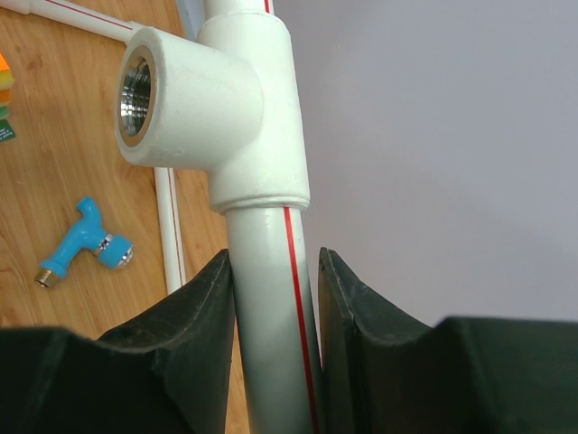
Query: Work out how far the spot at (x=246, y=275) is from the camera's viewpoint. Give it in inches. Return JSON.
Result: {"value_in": 4.6}
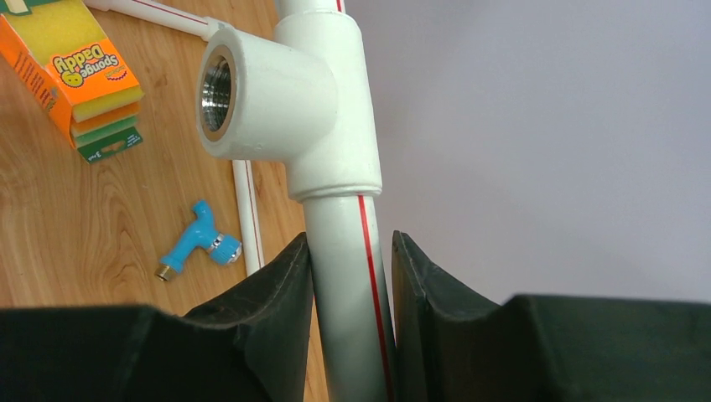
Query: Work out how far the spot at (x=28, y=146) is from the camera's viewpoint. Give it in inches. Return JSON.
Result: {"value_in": 14.3}
